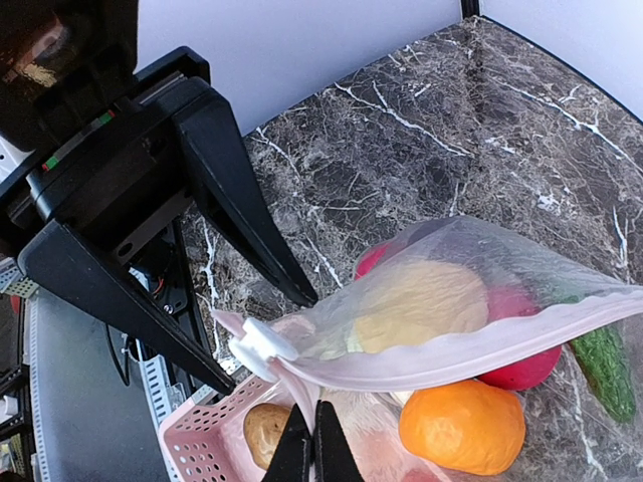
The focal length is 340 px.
### What's the distance from my viewpoint to the spot at pixel (303, 178)?
49.2 cm

### Estimate how far from the lens the spot at pixel (479, 455) is.
16.0 cm

### Depth to the spot at pixel (295, 121), please.
55.8 cm

### What margin of depth does the spot at pixel (314, 32) have over the spot at pixel (484, 150)?
11.7 cm

### What's the depth of the spot at pixel (338, 138) in this frame?
50.5 cm

### How far away from the viewer does the spot at pixel (349, 33) sit?
54.7 cm

### What is the Euclidean distance between the spot at pixel (479, 455) and the spot at pixel (338, 138)?
45.1 cm

### I need the actual distance from the spot at pixel (349, 33) to the spot at pixel (484, 150), not the on-screen one.
33.4 cm

